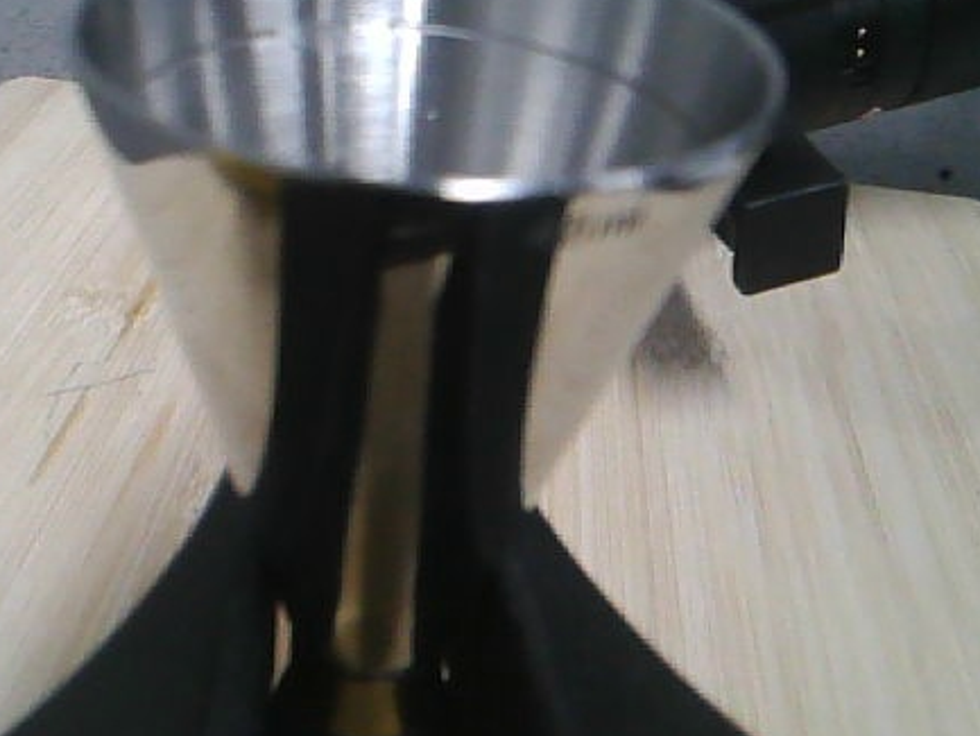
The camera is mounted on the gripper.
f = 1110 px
In this camera frame, is the jigger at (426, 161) above or below where the gripper is pointing, i.e. should it move up or down? Up
Tell me the sideways offset of the jigger relative to the end effector. 0.5 centimetres to the right
